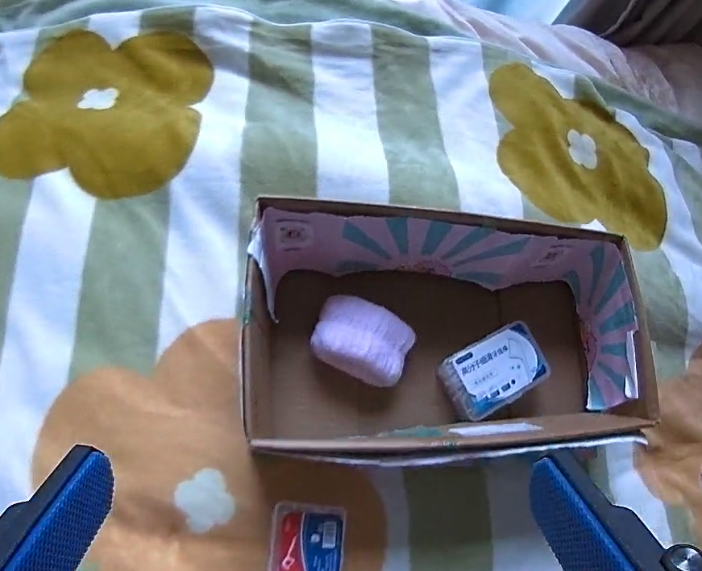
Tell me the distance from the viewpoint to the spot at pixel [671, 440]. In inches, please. Roughly 17.5in.
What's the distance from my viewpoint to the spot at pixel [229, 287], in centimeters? 41.9cm.
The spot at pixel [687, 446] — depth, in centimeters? It's roughly 44.2cm from the lens.
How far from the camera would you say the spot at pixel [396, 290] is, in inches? 17.3in from the camera.
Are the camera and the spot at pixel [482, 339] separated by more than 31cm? Yes.
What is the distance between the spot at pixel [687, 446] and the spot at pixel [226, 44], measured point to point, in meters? approx 0.690m
